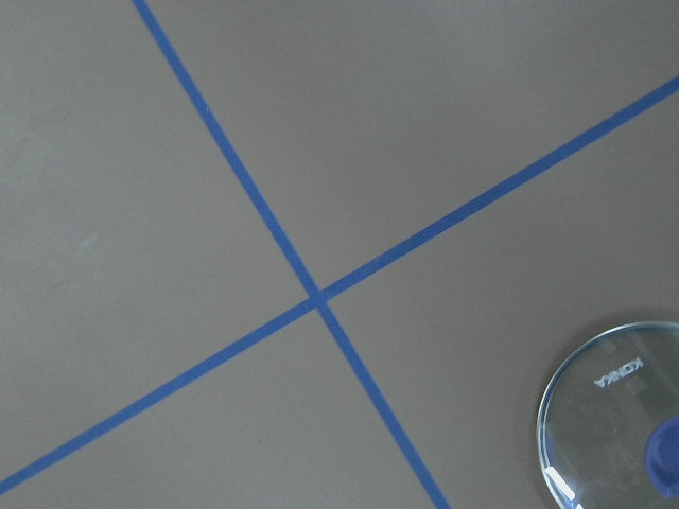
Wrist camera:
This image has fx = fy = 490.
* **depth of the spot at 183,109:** 16.2 inches
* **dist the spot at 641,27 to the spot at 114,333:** 19.3 inches
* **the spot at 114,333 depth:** 16.2 inches
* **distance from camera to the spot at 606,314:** 14.9 inches
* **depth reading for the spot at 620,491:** 14.5 inches
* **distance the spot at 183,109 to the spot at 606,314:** 14.8 inches
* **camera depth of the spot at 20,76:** 16.8 inches
